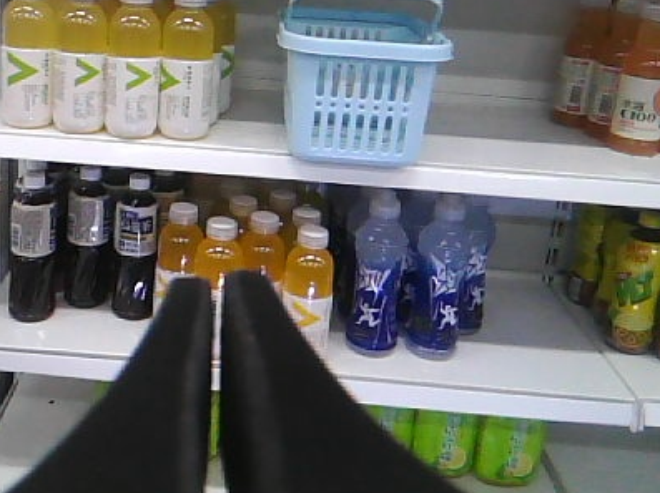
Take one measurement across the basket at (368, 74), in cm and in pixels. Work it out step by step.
Real size ≈ 16.1 cm
Opposite edges: (288, 71), (432, 78)
Size in pixels = sqrt((432 - 288)^2 + (78 - 71)^2) = 144 px
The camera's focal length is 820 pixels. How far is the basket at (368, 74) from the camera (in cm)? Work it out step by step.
Depth = focal length * real size / size in pixels = 820 * 16.1 / 144 = 91.7 cm
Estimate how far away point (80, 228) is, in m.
1.161
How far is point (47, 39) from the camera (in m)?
0.988
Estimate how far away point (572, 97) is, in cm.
119.6
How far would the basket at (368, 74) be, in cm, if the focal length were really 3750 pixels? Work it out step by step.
Depth = focal length * real size / size in pixels = 3750 * 16.1 / 144 = 419.3 cm
